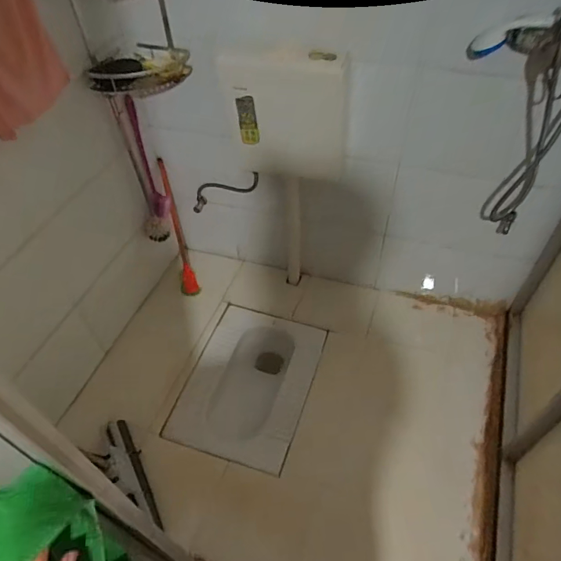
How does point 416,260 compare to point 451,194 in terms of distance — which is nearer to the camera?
point 451,194

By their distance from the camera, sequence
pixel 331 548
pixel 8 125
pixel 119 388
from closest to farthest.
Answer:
1. pixel 8 125
2. pixel 331 548
3. pixel 119 388

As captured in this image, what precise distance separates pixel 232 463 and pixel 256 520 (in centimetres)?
17.5

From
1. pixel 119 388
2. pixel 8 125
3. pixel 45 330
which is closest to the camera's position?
pixel 8 125

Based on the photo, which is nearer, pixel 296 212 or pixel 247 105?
pixel 247 105

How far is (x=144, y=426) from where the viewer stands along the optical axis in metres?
1.487

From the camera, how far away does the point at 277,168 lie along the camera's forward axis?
146.9cm

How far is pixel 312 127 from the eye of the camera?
50.68 inches

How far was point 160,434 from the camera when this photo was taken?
4.830 ft

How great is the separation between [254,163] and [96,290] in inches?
26.64

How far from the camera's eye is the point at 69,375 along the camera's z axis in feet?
4.777

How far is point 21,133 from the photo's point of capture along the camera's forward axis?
3.795ft

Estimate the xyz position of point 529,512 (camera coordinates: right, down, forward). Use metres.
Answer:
(0.638, 0.595, 1.123)

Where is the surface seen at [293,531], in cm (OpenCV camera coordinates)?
(3.8, 70.7, 124.5)

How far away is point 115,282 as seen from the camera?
62.49 inches

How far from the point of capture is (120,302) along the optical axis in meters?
1.634

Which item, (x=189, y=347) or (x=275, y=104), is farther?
(x=189, y=347)

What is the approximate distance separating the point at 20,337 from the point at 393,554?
47.17 inches

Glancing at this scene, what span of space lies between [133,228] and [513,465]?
141.7 centimetres

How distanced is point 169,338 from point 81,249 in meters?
0.458

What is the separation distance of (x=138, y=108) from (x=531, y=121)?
1.163 metres

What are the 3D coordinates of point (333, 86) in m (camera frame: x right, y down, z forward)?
(0.141, -0.511, 1.199)

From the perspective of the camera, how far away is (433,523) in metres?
1.259
